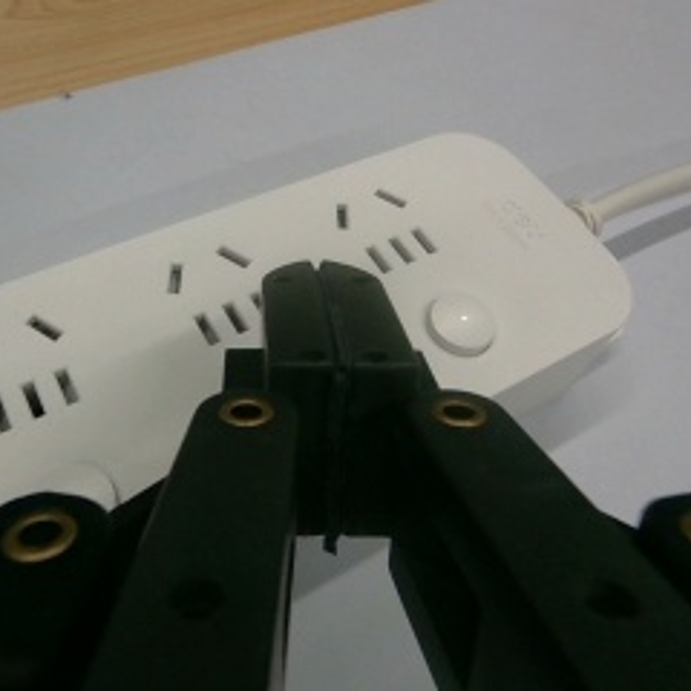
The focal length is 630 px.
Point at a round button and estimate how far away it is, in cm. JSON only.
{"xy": [462, 323], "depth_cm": 13.0}
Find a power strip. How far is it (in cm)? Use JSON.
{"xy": [139, 378], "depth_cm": 12.0}
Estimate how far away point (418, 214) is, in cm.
14.7
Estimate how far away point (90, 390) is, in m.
0.12
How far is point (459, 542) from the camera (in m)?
0.07
